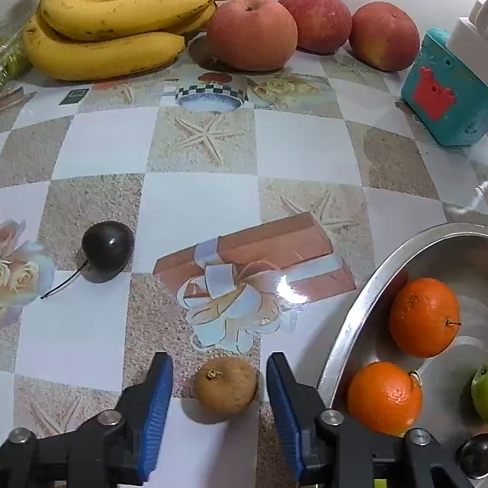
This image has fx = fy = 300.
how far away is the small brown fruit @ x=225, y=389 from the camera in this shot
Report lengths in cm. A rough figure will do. Around 12 cm.
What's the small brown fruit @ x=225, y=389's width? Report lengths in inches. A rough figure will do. 1 in or so.
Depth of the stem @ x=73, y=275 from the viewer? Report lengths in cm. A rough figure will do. Looks like 15 cm.
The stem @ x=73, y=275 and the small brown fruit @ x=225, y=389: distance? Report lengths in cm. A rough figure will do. Roughly 10 cm.
